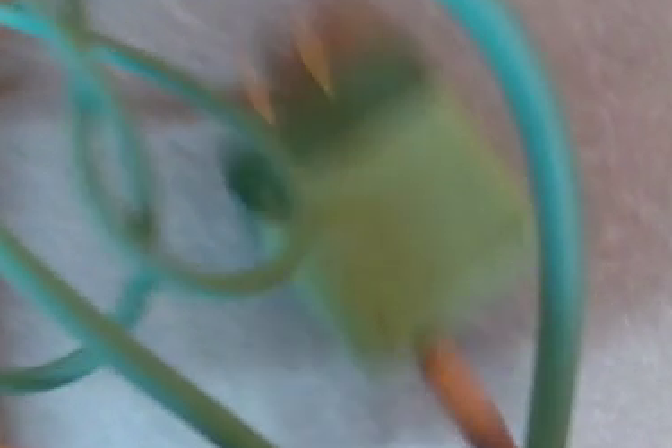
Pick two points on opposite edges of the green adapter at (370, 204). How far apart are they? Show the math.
True size ≈ 3.7 cm
Edges: (306, 254), (471, 128)
Apparent size = sqrt((471 - 306)^2 + (254 - 128)^2) = 208 px
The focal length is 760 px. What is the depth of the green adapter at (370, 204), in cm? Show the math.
Depth = focal length * true size / apparent size = 760 * 3.7 / 208 = 13.5 cm
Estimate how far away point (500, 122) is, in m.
0.154
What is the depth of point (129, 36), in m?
0.142
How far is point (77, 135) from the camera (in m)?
0.142
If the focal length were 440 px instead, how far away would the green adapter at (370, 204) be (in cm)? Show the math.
Depth = focal length * true size / apparent size = 440 * 3.7 / 208 = 7.8 cm
